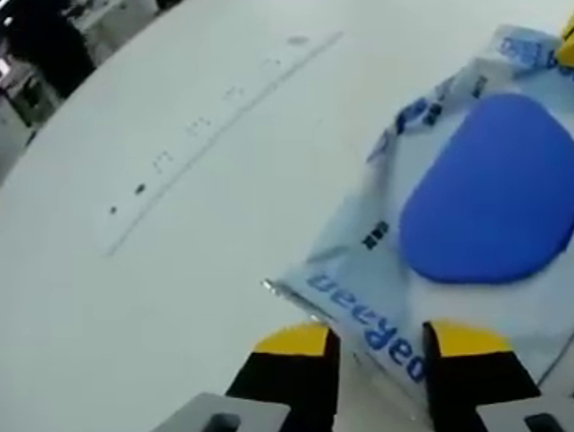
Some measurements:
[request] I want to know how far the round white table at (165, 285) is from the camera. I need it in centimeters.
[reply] Around 19.0cm.
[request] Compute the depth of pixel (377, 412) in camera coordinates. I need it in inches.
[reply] 4.4in.
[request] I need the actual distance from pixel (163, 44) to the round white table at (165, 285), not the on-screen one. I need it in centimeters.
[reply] About 44.8cm, straight-line.
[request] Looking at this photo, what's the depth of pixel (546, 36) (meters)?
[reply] The depth is 0.124m.
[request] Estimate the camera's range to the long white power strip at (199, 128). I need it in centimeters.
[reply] Its depth is about 26.5cm.
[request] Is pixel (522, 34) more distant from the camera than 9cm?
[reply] yes
